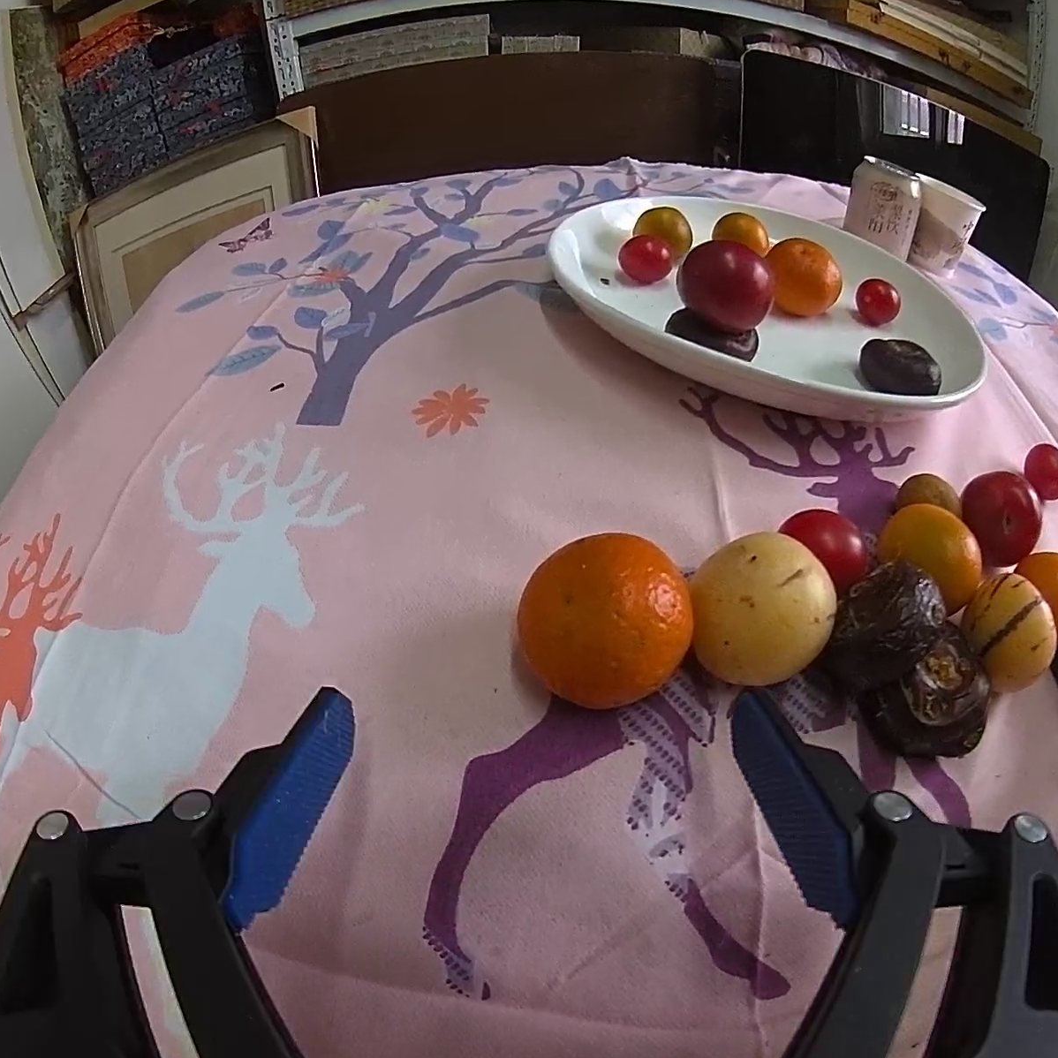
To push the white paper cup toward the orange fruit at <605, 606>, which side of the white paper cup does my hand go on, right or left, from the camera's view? right
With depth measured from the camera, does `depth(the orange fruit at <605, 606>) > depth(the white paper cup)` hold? no
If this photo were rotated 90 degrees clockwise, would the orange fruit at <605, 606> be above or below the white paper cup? above
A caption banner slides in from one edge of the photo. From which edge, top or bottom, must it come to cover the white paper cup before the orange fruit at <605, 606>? top
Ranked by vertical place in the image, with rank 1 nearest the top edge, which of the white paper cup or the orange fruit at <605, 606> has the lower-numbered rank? the white paper cup
